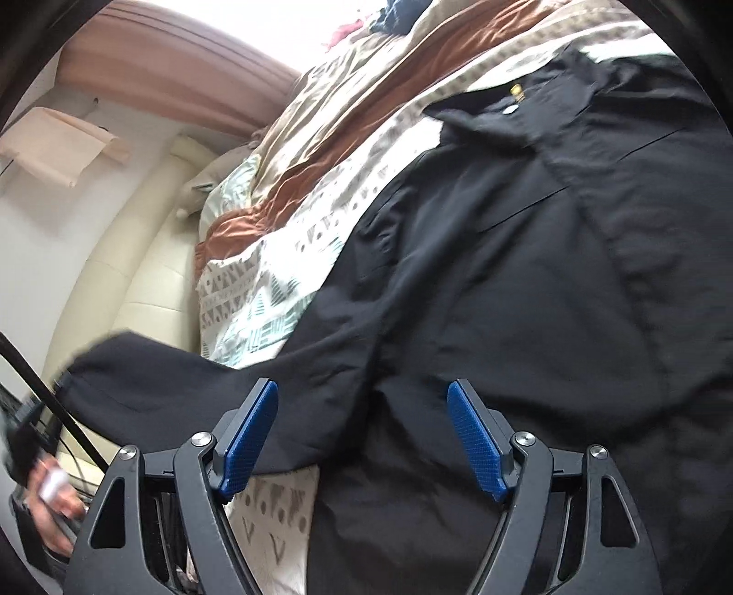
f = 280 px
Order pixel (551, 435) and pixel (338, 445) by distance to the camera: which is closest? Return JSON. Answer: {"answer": "pixel (551, 435)"}
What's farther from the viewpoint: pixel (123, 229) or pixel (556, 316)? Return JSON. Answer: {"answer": "pixel (123, 229)"}
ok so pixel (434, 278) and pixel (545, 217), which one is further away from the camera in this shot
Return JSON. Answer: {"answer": "pixel (434, 278)"}
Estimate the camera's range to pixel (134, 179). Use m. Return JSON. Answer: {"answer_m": 0.991}
